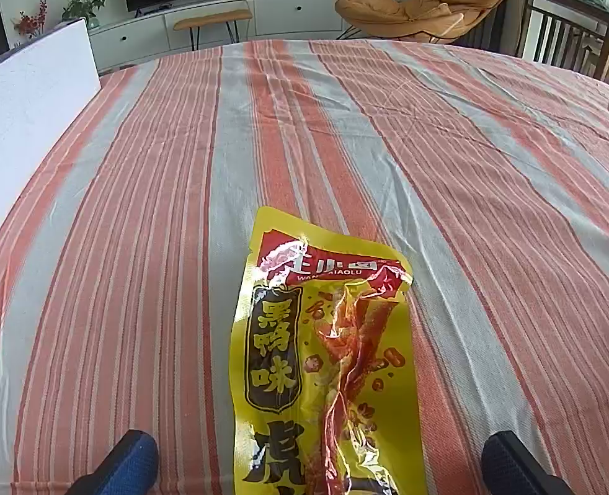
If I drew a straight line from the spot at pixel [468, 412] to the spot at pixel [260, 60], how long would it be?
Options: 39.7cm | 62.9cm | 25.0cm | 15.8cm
39.7cm
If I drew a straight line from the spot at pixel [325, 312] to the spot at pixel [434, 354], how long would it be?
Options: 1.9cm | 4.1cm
4.1cm
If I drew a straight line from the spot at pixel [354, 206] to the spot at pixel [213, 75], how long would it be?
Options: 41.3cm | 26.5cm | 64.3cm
26.5cm
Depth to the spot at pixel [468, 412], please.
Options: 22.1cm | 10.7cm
10.7cm
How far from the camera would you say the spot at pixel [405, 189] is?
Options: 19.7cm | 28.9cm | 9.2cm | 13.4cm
19.7cm
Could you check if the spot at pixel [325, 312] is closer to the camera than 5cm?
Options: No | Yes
No
